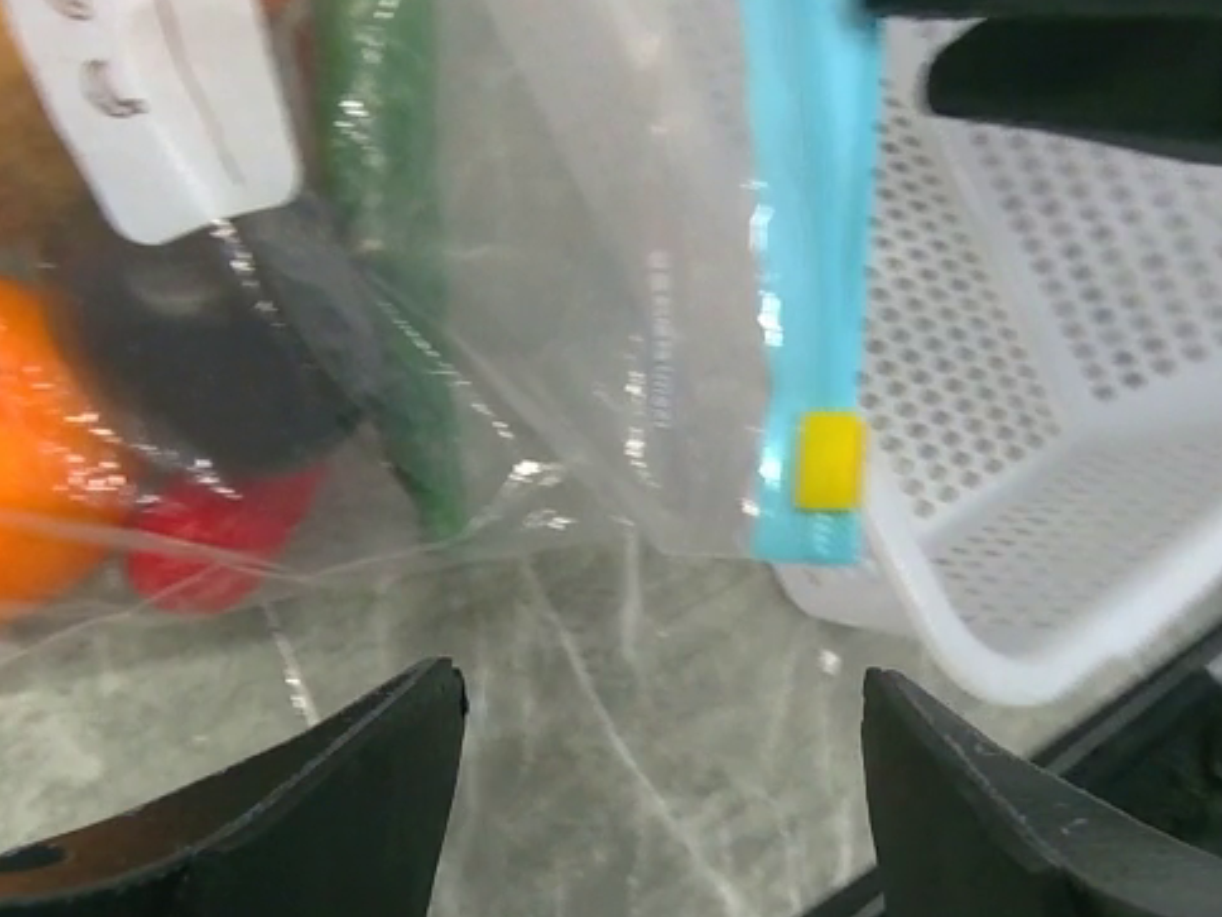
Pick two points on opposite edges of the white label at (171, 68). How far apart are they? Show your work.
Real size: about 3.6 cm
Endpoints: (47, 109), (266, 38)
Apparent size = sqrt((266 - 47)^2 + (109 - 38)^2) = 230 px
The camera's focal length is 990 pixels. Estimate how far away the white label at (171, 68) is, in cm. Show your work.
Depth = focal length * real size / apparent size = 990 * 3.6 / 230 = 15.5 cm
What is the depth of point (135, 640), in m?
0.254
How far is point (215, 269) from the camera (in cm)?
17.5
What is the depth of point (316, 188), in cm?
17.7
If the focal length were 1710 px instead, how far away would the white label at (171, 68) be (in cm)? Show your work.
Depth = focal length * real size / apparent size = 1710 * 3.6 / 230 = 26.8 cm
